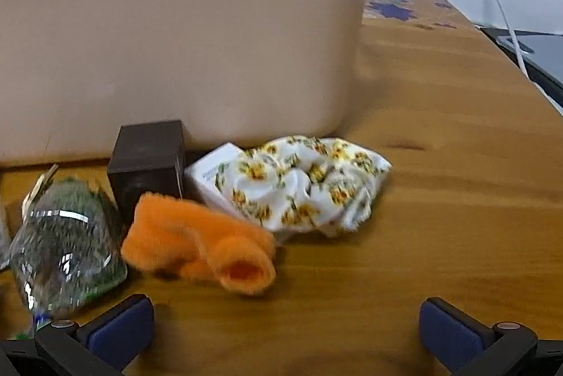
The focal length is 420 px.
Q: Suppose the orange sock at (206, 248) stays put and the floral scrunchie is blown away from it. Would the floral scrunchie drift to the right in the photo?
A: yes
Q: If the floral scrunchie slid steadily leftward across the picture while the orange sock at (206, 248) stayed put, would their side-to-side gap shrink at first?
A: yes
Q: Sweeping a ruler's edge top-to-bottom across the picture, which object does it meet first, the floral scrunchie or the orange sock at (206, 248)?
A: the floral scrunchie
